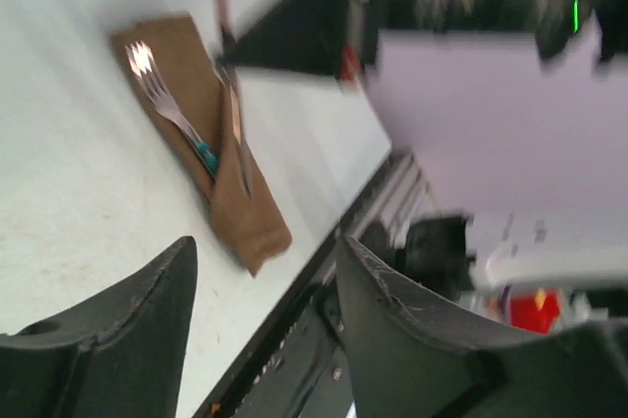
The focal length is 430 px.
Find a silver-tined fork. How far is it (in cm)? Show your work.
Location: (139, 52)
Opposite edges: (131, 45), (213, 178)
Span in the image = sqrt((213 - 131)^2 + (178 - 45)^2) = 156 px
Physical span: about 13.7 cm
Distance = focal length * physical span / span in the image = 430 * 13.7 / 156 = 37.8 cm
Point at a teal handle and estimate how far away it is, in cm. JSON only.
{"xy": [204, 151], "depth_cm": 39.0}
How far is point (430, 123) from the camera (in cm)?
73.4
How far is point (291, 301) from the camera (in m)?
0.461
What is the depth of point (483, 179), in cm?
73.6
